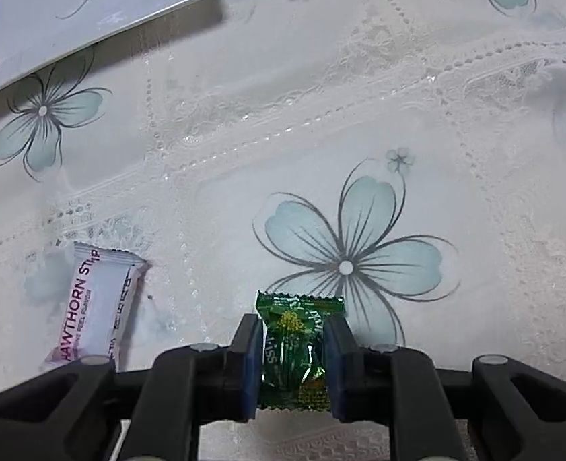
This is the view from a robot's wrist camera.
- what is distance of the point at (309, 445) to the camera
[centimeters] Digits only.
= 18
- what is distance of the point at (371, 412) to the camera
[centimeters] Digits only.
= 10
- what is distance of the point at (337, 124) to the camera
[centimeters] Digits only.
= 22
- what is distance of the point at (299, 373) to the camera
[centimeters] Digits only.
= 14
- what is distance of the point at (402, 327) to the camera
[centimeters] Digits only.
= 19
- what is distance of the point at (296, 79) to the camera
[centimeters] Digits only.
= 23
